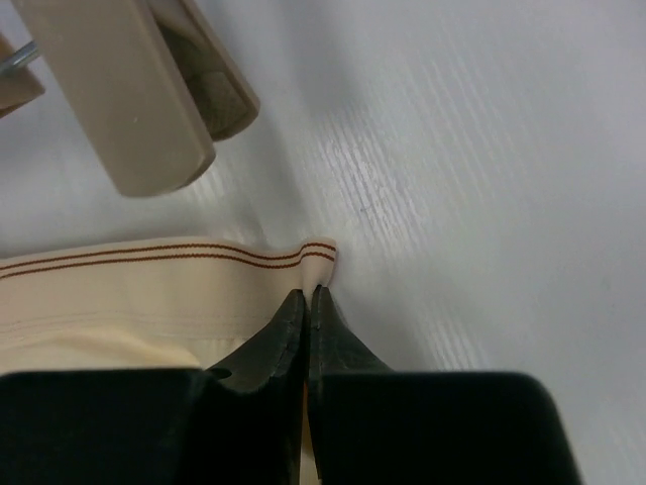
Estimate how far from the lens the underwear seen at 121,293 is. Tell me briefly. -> Estimated at 0.159 meters.
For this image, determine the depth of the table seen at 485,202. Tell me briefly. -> Roughly 0.149 meters from the viewpoint.
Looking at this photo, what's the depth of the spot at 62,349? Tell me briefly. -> 0.162 meters or so.
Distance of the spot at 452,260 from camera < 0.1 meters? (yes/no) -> No
